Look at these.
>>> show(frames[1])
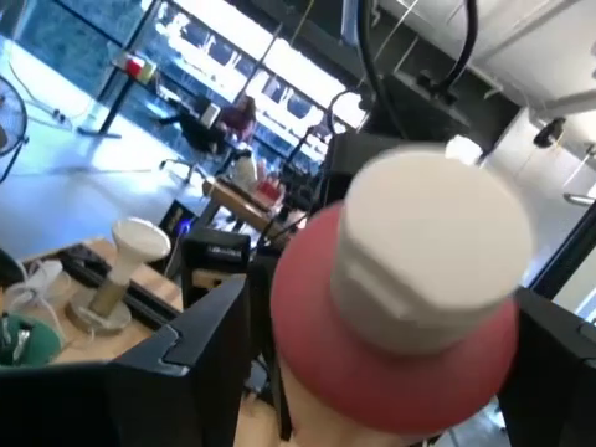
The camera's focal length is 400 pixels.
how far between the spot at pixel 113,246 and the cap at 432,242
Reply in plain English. The Euclidean distance from the spot at pixel 113,246 to the cap at 432,242 measures 96.1 centimetres.
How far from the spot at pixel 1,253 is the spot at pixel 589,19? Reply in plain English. From the spot at pixel 589,19 to the spot at pixel 1,253 it is 388.1 centimetres.
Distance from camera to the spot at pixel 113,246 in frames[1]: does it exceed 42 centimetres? yes
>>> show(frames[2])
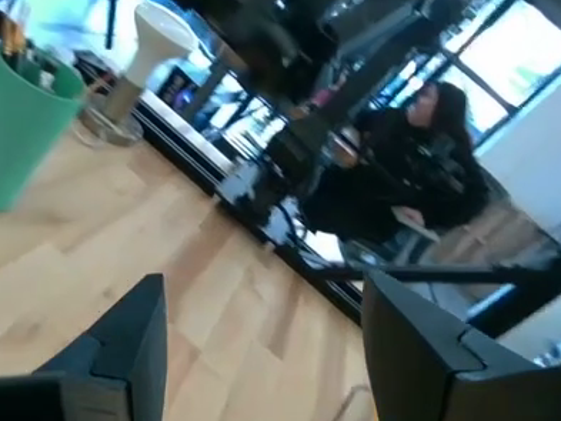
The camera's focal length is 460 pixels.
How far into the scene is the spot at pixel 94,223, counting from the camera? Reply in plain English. The image puts the spot at pixel 94,223 at a depth of 46.9 centimetres.
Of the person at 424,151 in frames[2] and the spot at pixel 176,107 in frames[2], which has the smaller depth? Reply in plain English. Measured from the camera, the closer of the person at 424,151 in frames[2] and the spot at pixel 176,107 in frames[2] is the person at 424,151 in frames[2].
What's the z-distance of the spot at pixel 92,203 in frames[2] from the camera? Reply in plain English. The distance between the lens and the spot at pixel 92,203 in frames[2] is 49.0 centimetres.
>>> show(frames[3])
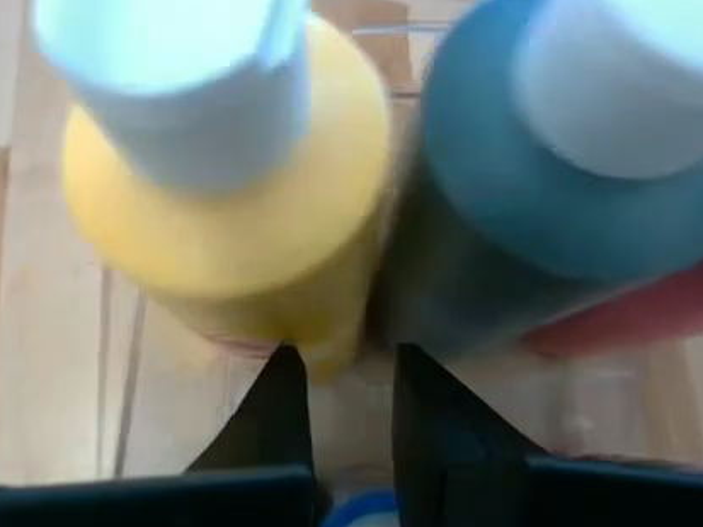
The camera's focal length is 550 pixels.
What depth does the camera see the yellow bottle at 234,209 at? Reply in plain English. The yellow bottle at 234,209 is at a depth of 7.7 centimetres.
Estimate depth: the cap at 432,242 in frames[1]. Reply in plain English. The z-distance from the camera to the cap at 432,242 in frames[1] is 5.8 centimetres.
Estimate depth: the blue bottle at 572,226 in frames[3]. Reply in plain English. The blue bottle at 572,226 in frames[3] is at a depth of 8.1 centimetres.
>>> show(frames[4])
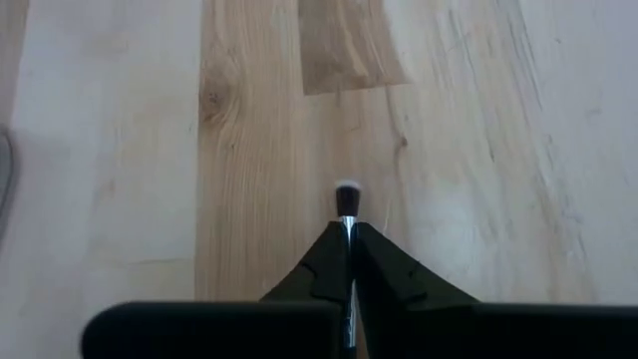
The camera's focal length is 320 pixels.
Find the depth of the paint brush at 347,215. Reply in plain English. The camera is separated from the paint brush at 347,215 by 10.4 centimetres.
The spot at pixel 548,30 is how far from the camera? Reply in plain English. The camera sees the spot at pixel 548,30 at a depth of 10.9 centimetres.
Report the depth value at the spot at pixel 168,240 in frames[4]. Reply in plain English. The camera sees the spot at pixel 168,240 in frames[4] at a depth of 11.2 centimetres.
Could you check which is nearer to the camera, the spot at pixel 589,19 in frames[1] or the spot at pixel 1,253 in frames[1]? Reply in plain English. In the depth comparison of the spot at pixel 589,19 in frames[1] and the spot at pixel 1,253 in frames[1], the closer one is the spot at pixel 1,253 in frames[1].
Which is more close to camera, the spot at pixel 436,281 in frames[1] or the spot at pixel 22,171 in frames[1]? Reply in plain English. For the spot at pixel 436,281 in frames[1] versus the spot at pixel 22,171 in frames[1], closer to the camera is the spot at pixel 436,281 in frames[1].
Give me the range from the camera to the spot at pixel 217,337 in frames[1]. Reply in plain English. The z-distance from the camera to the spot at pixel 217,337 in frames[1] is 7.8 centimetres.
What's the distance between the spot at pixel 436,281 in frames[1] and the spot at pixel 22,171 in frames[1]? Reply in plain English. As the crow flies, the spot at pixel 436,281 in frames[1] to the spot at pixel 22,171 in frames[1] is 340.3 centimetres.
